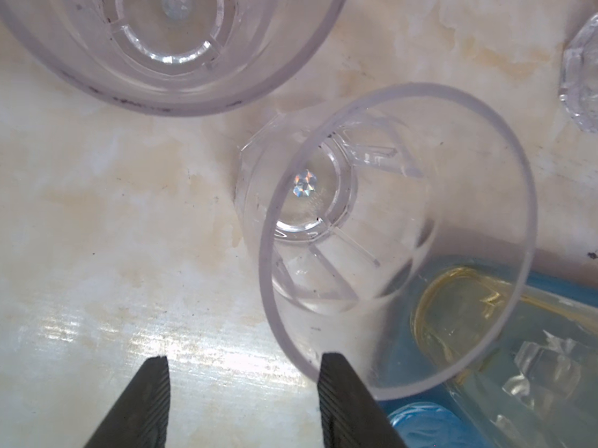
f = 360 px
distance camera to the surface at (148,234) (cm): 16.1
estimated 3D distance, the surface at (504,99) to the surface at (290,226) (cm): 13.4
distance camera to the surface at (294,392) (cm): 21.5
